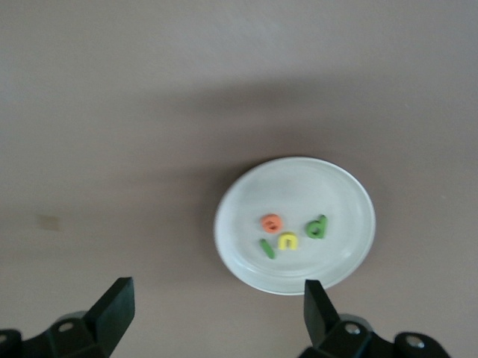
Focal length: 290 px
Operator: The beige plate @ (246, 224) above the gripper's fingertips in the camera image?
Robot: yes
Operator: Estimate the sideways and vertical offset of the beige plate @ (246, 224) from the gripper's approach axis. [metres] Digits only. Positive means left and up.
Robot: [-0.021, -0.024]
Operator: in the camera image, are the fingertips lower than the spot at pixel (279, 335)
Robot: no
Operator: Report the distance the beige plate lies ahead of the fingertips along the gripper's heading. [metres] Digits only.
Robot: 0.215
